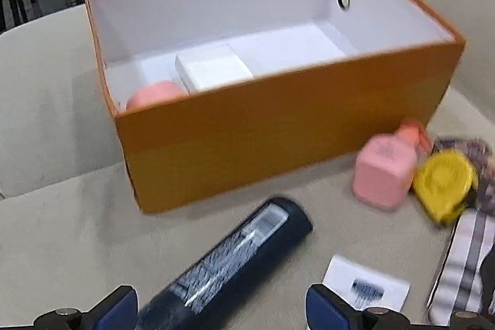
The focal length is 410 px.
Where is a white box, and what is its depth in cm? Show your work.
Pixel: (213, 70)
Endpoints: (179, 74), (240, 59)
Span in the image = sqrt((240 - 179)^2 + (74 - 59)^2) = 63 px
Real span ≈ 6.1 cm
Depth = focal length * real span / span in the image = 410 * 6.1 / 63 = 39.7 cm
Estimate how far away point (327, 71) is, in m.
0.25
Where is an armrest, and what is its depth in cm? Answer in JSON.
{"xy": [30, 117], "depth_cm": 40.1}
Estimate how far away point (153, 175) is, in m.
0.28
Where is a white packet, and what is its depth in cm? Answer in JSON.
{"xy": [383, 292], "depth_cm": 23.8}
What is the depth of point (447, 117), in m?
0.39
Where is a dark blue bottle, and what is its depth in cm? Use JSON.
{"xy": [225, 278], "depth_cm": 23.5}
